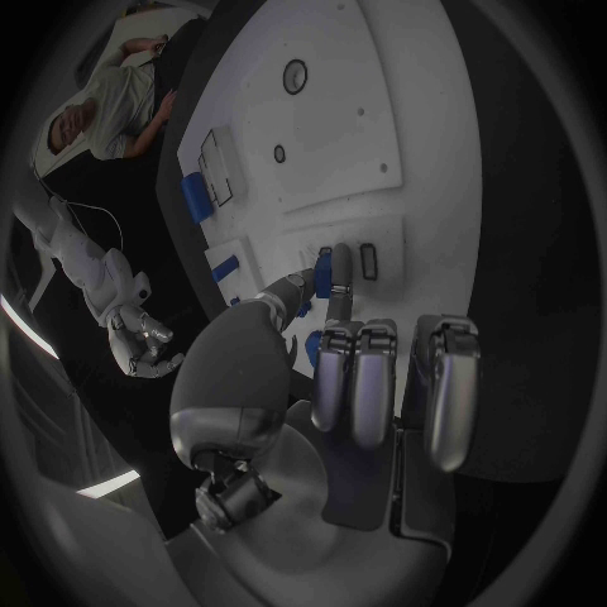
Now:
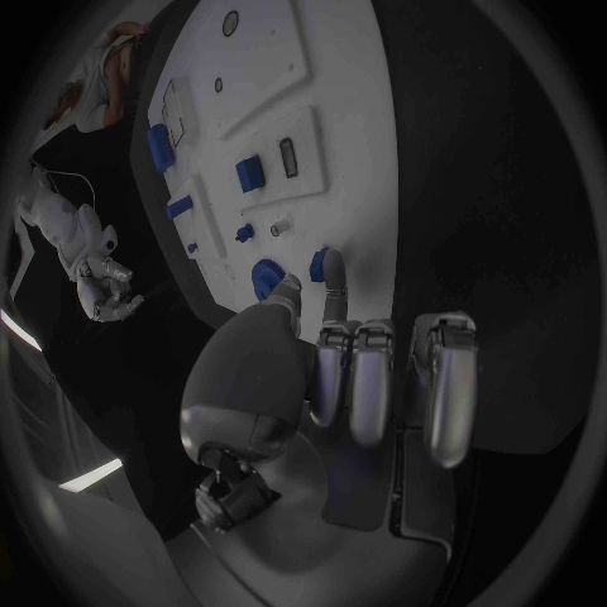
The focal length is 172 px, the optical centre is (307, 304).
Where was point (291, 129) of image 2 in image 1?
[376, 236]
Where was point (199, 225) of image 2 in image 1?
[245, 286]
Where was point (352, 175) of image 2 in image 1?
[429, 289]
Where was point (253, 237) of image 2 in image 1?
[311, 311]
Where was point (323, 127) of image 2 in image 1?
[408, 238]
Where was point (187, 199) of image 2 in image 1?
[233, 259]
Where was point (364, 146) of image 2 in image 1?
[446, 267]
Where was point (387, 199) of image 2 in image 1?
[456, 313]
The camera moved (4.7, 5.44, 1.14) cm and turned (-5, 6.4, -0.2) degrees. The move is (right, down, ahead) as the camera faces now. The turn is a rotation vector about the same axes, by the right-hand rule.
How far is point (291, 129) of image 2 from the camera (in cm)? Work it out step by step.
In image 1: (376, 236)
Lens distortion: too large to triangulate
Depth by eye ~ 10.0 cm
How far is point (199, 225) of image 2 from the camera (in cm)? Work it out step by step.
In image 1: (245, 286)
Lens distortion: too large to triangulate
Depth by eye ~ 23.0 cm
